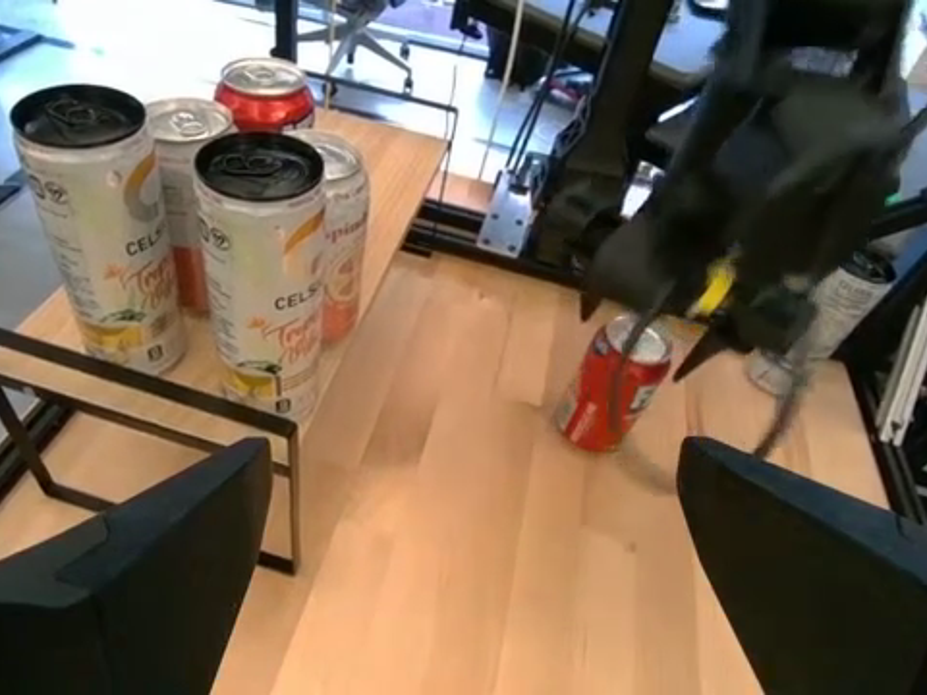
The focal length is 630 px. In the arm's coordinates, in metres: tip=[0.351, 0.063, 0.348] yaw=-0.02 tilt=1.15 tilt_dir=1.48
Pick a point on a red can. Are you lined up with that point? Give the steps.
Red can: at (584, 414)
Where the gripper would land if lowered vertically: below the image
Gap right in the image ~ 0.179 m
Gap up in the image ~ 0.279 m
Image right, in the arm's axes = (cos(yaw), sin(yaw)) = (cos(-0.02), sin(-0.02)) = (1.000, -0.020)
Image up, in the arm's axes = (-sin(yaw), cos(yaw)) = (0.020, 1.000)
Move = gap right * image right + gap up * image up = 0.179 * (1.000, -0.020) + 0.279 * (0.020, 1.000) = (0.185, 0.275) m
New position = tip + move = (0.351, 0.063) + (0.185, 0.275) = (0.536, 0.338) m
Length of the move = sqrt(0.185**2 + 0.275**2) = 0.331 m
Lined up (within 0.02 m)? 0.331 >= 0.02, so no
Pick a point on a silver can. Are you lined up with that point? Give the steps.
Silver can: at (348, 186)
Where the gripper would land if lowered vertically: below the image
Gap right in the image ~ -0.032 m
Gap up in the image ~ 0.238 m
Image right, in the arm's axes = (cos(yaw), sin(yaw)) = (cos(-0.02), sin(-0.02)) = (1.000, -0.020)
Image up, in the arm's axes = (-sin(yaw), cos(yaw)) = (0.020, 1.000)
Move = gap right * image right + gap up * image up = -0.032 * (1.000, -0.020) + 0.238 * (0.020, 1.000) = (-0.027, 0.239) m
New position = tip + move = (0.351, 0.063) + (-0.027, 0.239) = (0.324, 0.302) m
Length of the move = sqrt((-0.027)**2 + 0.239**2) = 0.241 m
Lined up (within 0.02 m)? 0.241 >= 0.02, so no
